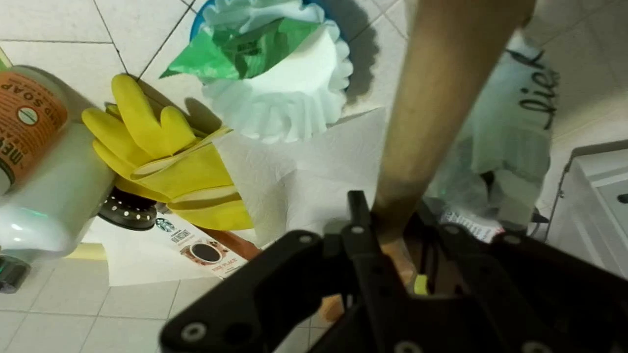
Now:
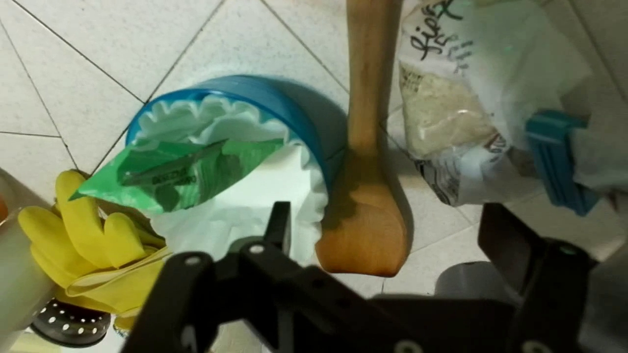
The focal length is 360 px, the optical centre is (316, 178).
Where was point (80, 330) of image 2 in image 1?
[138, 216]
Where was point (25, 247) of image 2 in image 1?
[88, 145]
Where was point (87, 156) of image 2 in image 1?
[136, 59]
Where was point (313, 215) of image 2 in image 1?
[341, 83]
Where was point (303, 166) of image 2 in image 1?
[334, 42]
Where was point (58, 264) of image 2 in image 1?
[120, 156]
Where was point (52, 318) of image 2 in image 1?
[114, 207]
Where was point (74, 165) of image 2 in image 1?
[124, 69]
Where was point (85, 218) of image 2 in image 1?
[142, 112]
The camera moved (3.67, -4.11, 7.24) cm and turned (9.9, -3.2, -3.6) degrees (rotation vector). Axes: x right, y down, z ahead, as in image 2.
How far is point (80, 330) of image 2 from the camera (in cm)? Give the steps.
Same point in image 1: (138, 216)
Lens distortion: small
Corrected for the turn = (138, 216) rotated by (-9.9, 3.2, 3.6) degrees = (153, 268)
Disparity in x = 153 - 80 = 73 px
Pixels from centre = 153 - 316 = -163 px
Depth = (focal length * move right - pixels from centre * move ahead) / disparity = (360 * 3.67 - (-163) * 7.24) / 73 = (1321.2 - (-1180.12)) / 73 = 2501.32 / 73 = 34.3 cm
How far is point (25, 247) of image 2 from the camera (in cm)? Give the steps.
Same point in image 1: (88, 145)
Lens distortion: small
Corrected for the turn = (88, 145) rotated by (-9.9, 3.2, 3.6) degrees = (117, 194)
Disparity in x = 117 - 25 = 92 px
Pixels from centre = 117 - 316 = -199 px
Depth = (focal length * move right - pixels from centre * move ahead) / disparity = (360 * 3.67 - (-199) * 7.24) / 92 = (1321.2 - (-1440.76)) / 92 = 2761.96 / 92 = 30.0 cm
